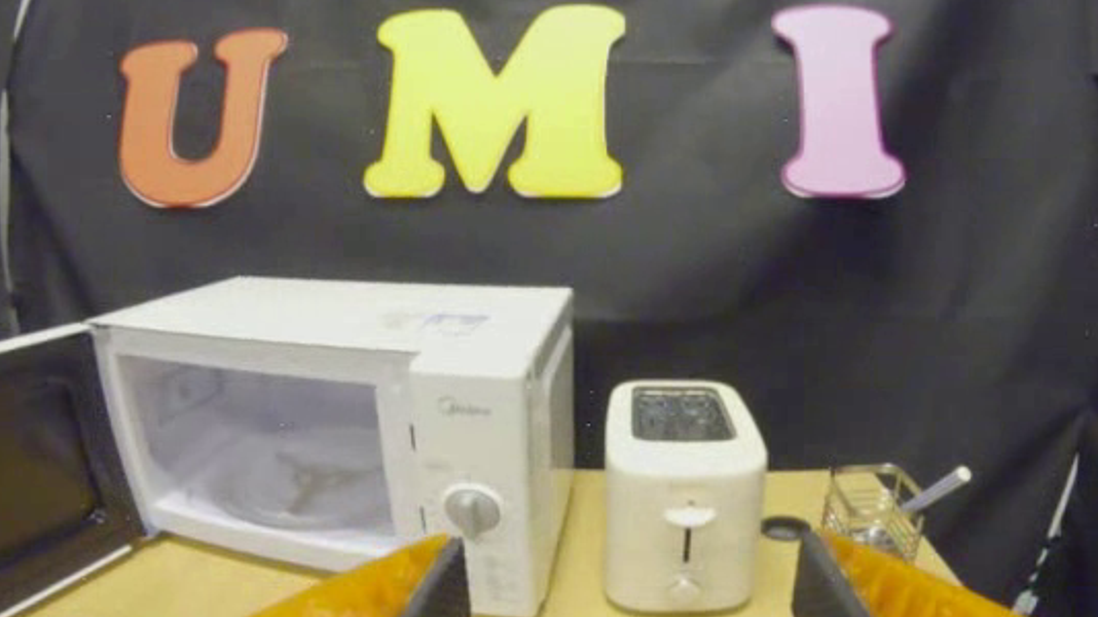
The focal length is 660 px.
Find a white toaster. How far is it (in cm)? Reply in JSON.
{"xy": [683, 441], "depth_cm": 50.8}
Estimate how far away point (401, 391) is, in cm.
45.6
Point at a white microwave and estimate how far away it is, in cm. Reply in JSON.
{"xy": [327, 420], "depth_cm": 75.9}
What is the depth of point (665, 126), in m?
0.84
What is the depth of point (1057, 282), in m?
0.77
